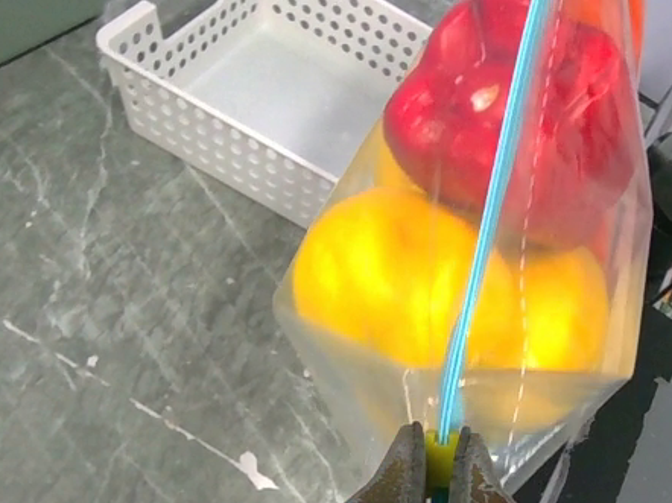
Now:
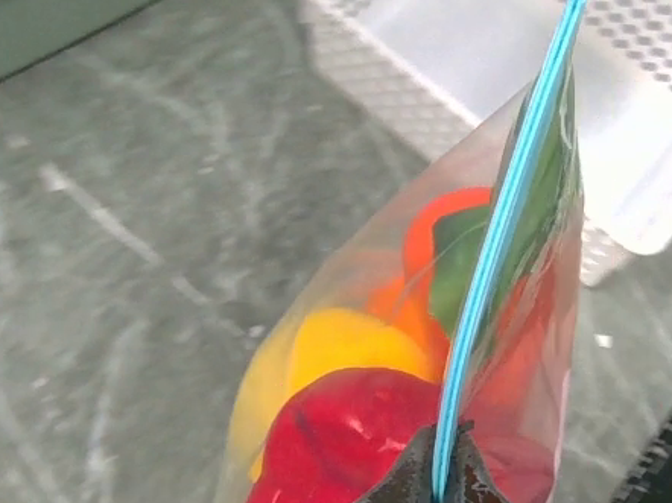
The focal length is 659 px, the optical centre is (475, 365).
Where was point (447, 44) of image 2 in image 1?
[257, 101]
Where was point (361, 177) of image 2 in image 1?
[185, 217]
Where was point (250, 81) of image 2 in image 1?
[68, 144]
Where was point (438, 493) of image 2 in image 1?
on the gripper
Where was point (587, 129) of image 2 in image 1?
hidden
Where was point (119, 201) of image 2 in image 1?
out of view
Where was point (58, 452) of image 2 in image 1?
out of view
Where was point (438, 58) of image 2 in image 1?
[250, 113]
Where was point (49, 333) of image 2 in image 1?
out of view
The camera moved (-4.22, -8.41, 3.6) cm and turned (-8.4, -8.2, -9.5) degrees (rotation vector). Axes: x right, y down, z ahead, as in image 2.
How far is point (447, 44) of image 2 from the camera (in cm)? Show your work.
Same point in image 1: (257, 101)
Lens distortion: small
With the camera's turn undone = (257, 101) rotated by (8.4, 8.2, 9.5) degrees = (401, -35)
Parallax in y = -35 - 44 = -79 px
Pixels from centre = -35 - 365 = -400 px
Depth = (focal length * move down - pixels from centre * move ahead) / parallax = (659 * (-8.41) - (-400) * 3.6) / (-79) = (-5542.19 - (-1440)) / (-79) = -4102.19 / (-79) = 51.9 cm
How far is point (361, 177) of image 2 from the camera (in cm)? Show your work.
Same point in image 1: (185, 217)
Lens distortion: small
With the camera's turn undone = (185, 217) rotated by (8.4, 8.2, 9.5) degrees = (316, 83)
Parallax in y = 83 - 177 = -94 px
Pixels from centre = 83 - 365 = -282 px
Depth = (focal length * move down - pixels from centre * move ahead) / parallax = (659 * (-8.41) - (-282) * 3.6) / (-94) = (-5542.19 - (-1015.2)) / (-94) = -4526.99 / (-94) = 48.2 cm
